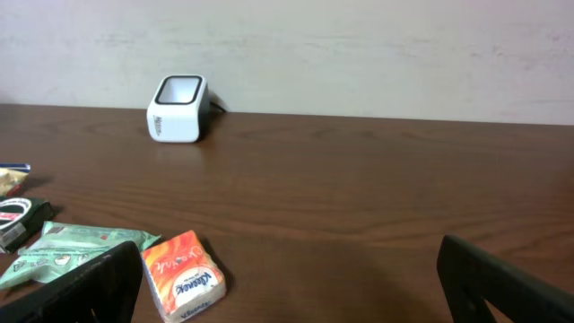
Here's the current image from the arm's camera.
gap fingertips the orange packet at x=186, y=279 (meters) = 0.176
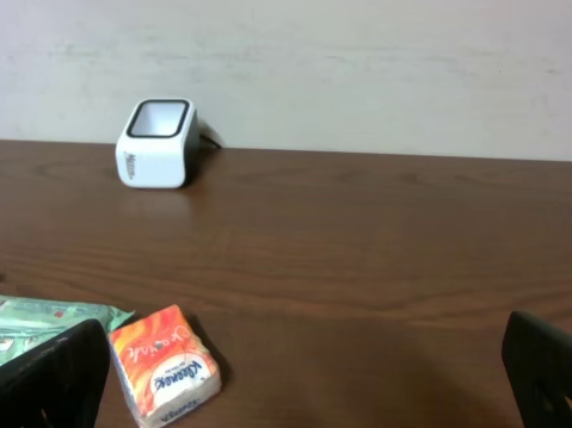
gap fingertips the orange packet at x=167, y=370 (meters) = 0.176
